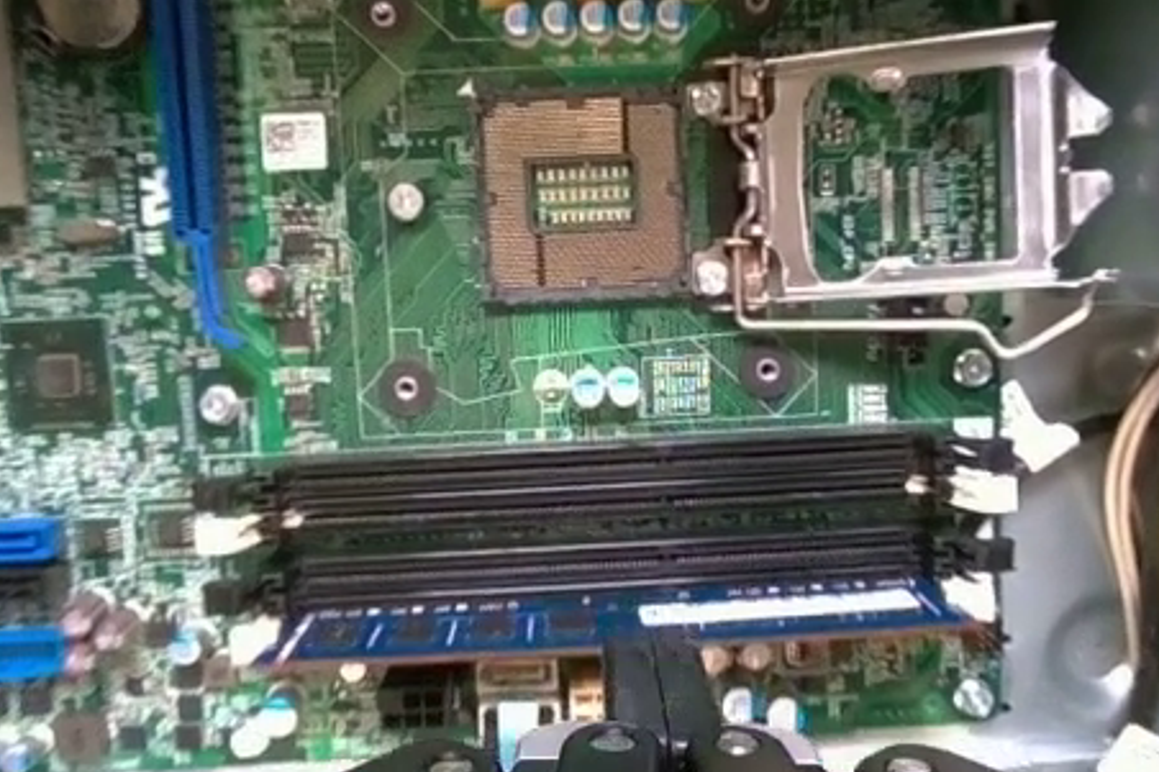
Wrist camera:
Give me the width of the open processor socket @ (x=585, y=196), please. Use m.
It measures about 0.040 m.
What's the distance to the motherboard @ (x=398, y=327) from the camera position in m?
Depth: 0.209 m.
